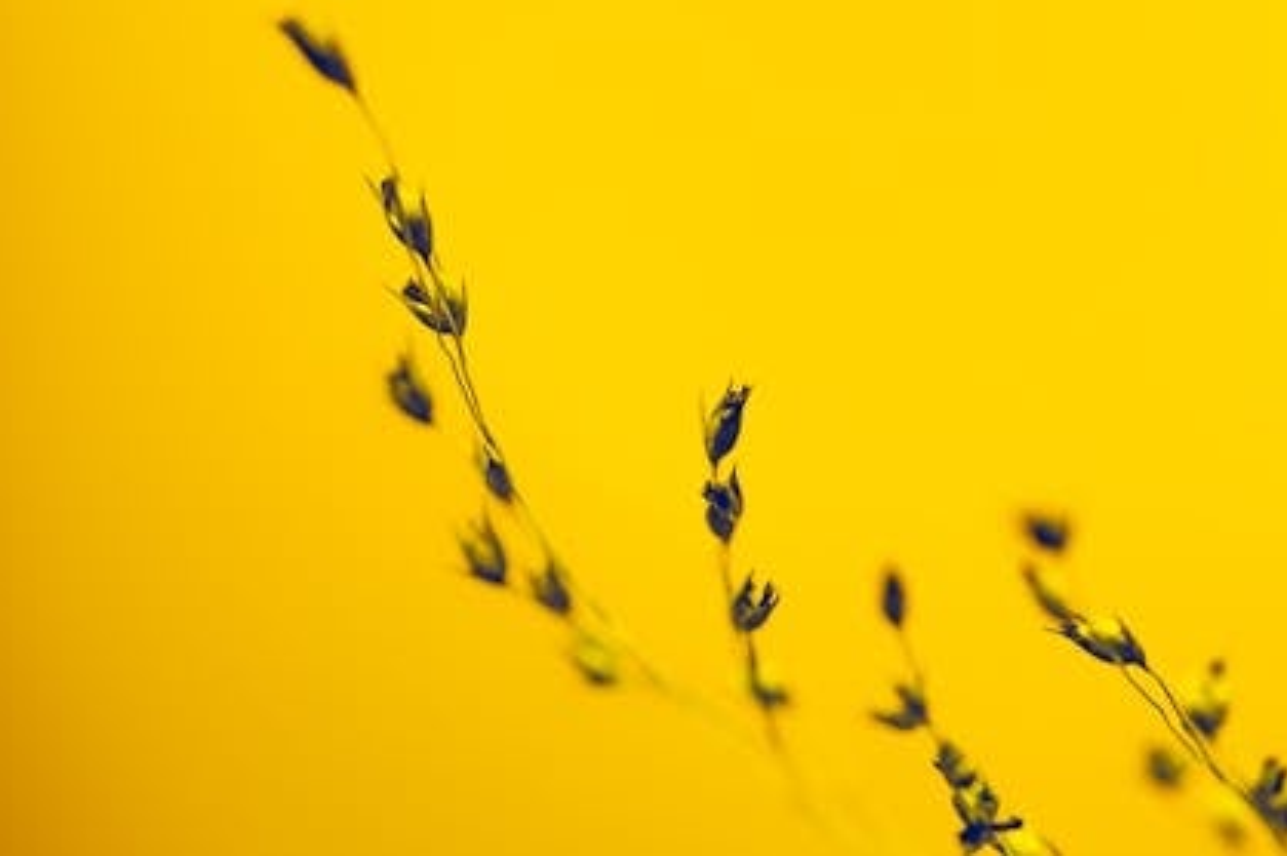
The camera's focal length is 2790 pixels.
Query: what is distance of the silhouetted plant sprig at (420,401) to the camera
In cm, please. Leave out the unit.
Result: 19.1
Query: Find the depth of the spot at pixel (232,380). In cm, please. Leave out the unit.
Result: 19.5
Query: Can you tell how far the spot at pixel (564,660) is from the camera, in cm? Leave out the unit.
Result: 19.0
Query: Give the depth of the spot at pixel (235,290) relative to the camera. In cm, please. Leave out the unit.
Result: 19.5
